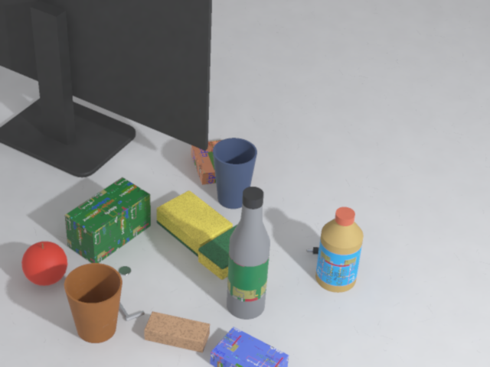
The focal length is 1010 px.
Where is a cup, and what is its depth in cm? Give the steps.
Location: (233, 170)
Edge pixels: (235, 138), (235, 208)
Apparent span = 208 - 138 = 70 px
Real span ≈ 12.1 cm
Depth = focal length × real span / apparent span = 1010 × 12.1 / 70 = 174.6 cm
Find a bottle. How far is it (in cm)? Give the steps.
Location: (339, 252)
Edge pixels: (319, 246), (359, 252)
Apparent span = √((359 - 319)² + (252 - 246)²) = 40 px
Real span ≈ 6.2 cm
Depth = focal length × real span / apparent span = 1010 × 6.2 / 40 = 156.6 cm
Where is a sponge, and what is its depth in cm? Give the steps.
Location: (191, 221)
Edge pixels: (176, 239), (205, 203)
Apparent span = √((205 - 176)² + (239 - 203)²) = 46 px
Real span ≈ 7.9 cm
Depth = focal length × real span / apparent span = 1010 × 7.9 / 46 = 173.5 cm
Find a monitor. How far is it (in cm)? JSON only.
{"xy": [107, 71], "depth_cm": 171.3}
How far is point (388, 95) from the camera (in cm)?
202.6
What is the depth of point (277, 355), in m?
1.46
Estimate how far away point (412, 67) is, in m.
2.11
